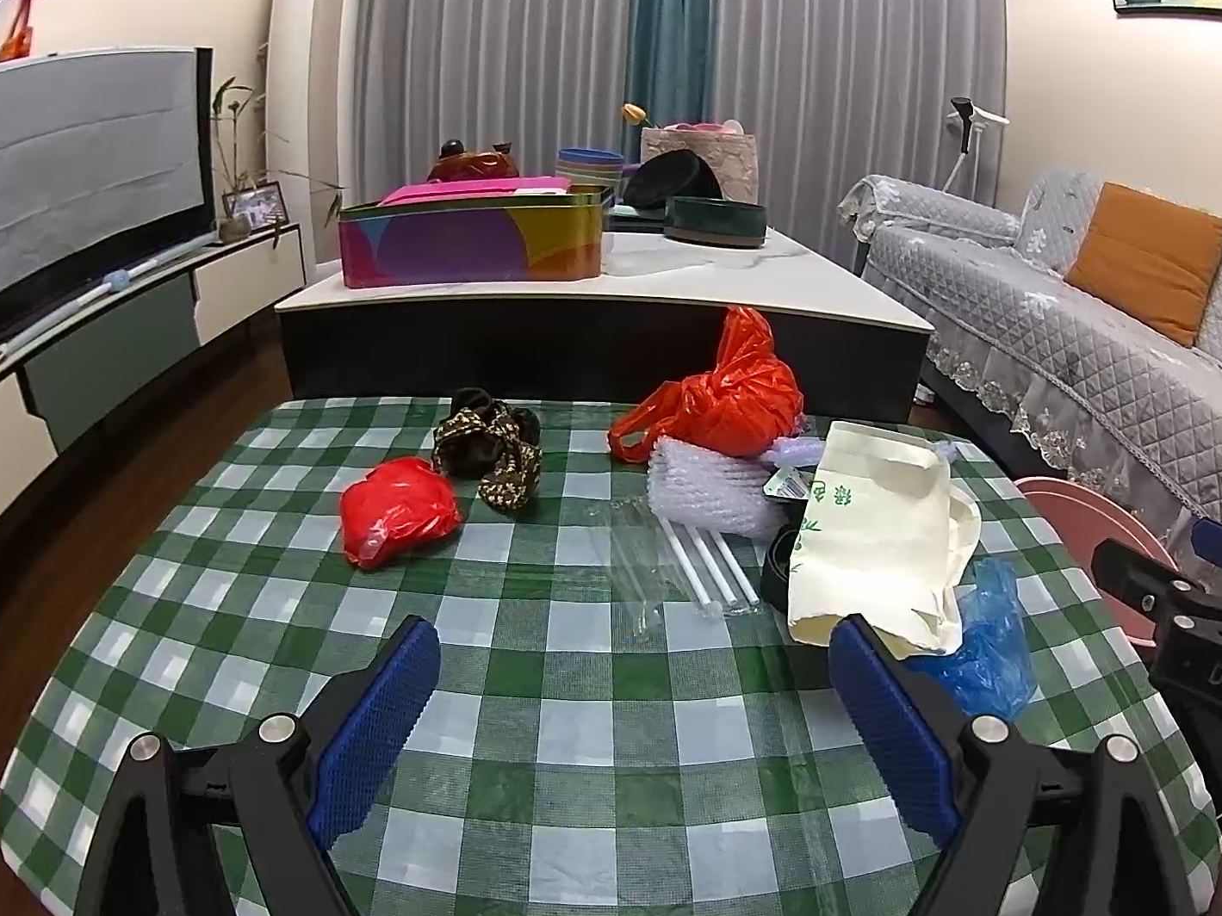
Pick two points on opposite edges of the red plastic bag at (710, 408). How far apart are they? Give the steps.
Real span: about 6.8 cm
Edge pixels: (682, 381), (758, 455)
Span in the image = sqrt((758 - 682)^2 + (455 - 381)^2) = 106 px
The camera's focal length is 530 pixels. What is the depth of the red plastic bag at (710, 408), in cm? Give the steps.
Distance from the camera = focal length * real span / span in the image = 530 * 6.8 / 106 = 34.0 cm
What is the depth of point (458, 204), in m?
0.380
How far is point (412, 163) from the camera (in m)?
1.824
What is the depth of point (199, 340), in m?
1.036
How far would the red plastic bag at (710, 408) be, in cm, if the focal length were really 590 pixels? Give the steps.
Distance from the camera = focal length * real span / span in the image = 590 * 6.8 / 106 = 37.8 cm
